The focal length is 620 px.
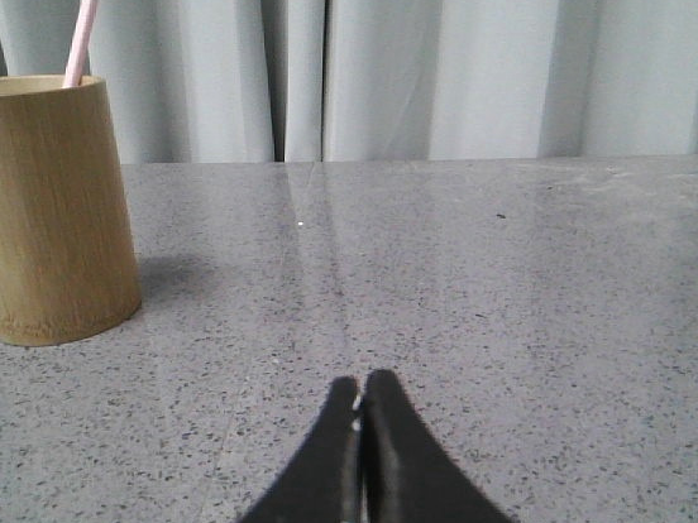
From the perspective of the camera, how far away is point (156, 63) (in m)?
0.682

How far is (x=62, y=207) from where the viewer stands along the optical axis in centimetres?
30.6

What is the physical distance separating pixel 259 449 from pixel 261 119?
1.582 feet

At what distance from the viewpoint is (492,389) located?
11.21 inches

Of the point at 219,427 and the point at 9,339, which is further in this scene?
the point at 9,339

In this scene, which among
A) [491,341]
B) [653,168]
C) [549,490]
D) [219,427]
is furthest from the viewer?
[653,168]

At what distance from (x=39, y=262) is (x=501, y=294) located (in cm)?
25.2

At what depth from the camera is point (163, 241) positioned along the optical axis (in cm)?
47.1

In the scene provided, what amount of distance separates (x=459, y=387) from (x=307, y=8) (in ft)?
1.529

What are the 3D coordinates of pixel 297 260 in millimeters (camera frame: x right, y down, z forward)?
(-35, 0, 429)

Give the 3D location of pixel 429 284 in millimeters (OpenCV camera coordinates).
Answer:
(50, 15, 390)

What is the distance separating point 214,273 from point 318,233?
98 millimetres

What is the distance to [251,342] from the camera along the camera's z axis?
1.081 feet

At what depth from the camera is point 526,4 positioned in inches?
24.61

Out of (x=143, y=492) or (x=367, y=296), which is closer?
(x=143, y=492)

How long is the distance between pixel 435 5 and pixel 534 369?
481 millimetres

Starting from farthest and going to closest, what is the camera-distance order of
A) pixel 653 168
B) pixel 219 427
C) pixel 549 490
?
pixel 653 168, pixel 219 427, pixel 549 490

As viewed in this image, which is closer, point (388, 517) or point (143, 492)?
point (388, 517)

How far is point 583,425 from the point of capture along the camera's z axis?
26.1 cm

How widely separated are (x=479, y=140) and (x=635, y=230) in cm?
26.5

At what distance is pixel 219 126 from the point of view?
68.2 centimetres

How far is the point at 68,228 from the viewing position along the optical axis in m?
0.311

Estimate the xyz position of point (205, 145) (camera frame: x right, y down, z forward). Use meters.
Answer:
(-0.160, -0.129, 0.698)
